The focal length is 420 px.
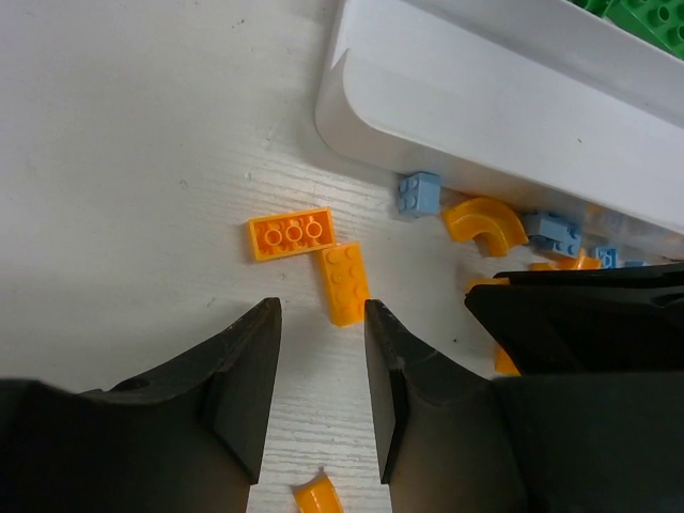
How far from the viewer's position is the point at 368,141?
0.502ft

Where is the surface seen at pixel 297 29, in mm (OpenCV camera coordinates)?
(-19, -95, 169)

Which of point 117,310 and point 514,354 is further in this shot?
point 514,354

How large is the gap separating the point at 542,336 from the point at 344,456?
0.09m

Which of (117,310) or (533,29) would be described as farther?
(533,29)

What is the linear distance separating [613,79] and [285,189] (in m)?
0.18

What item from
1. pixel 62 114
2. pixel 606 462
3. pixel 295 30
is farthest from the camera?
pixel 295 30

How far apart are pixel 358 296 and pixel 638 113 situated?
19.1cm

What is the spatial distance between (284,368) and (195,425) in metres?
0.11

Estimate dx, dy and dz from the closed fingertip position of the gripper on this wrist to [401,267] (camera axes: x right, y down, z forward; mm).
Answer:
(31, -14, 34)

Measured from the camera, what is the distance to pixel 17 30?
139mm

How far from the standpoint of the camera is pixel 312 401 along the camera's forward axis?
0.17 metres

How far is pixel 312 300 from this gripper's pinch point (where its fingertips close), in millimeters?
23

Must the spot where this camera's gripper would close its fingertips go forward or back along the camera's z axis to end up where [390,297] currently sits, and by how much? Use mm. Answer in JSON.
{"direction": "forward", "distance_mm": 33}

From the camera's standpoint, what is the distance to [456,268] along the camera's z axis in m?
0.19

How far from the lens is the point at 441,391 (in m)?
0.07

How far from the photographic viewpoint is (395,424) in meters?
0.08

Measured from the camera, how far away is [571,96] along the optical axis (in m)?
0.21

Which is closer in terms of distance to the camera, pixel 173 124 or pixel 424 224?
pixel 173 124

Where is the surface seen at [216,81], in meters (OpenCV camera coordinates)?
(-0.049, -0.069, 0.159)

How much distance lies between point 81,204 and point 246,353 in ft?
0.31

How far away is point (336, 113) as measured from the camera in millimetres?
149

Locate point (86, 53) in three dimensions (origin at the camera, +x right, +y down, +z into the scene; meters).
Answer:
(-0.090, -0.073, 0.145)

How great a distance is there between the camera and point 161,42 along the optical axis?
153 millimetres

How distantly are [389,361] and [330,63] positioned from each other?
12.4 centimetres

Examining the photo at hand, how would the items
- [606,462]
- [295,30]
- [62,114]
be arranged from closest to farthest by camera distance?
[606,462], [62,114], [295,30]

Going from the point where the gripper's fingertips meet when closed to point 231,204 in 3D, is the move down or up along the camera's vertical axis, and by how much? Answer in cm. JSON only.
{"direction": "up", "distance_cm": 3.8}
